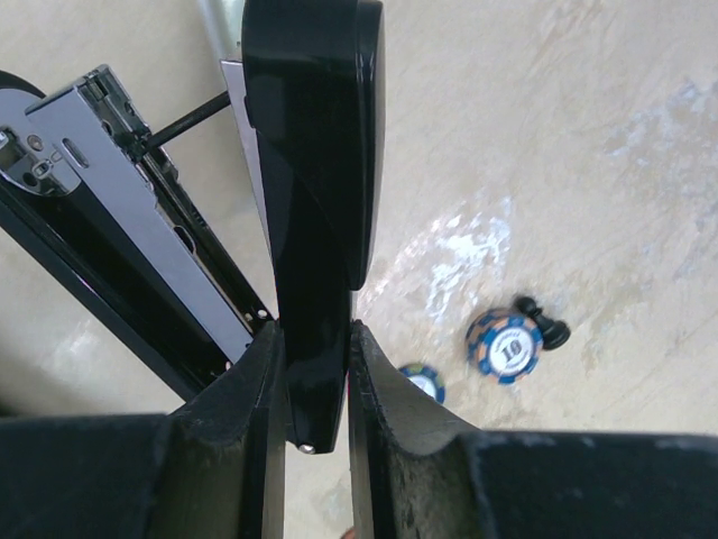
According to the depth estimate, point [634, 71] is 0.292 m from the camera.
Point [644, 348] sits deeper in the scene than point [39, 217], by 0.225 m.
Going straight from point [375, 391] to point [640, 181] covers 0.283 m.
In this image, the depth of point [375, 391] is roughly 0.094 m.
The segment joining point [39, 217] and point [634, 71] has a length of 0.313 m.
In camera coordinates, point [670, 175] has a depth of 0.315 m.
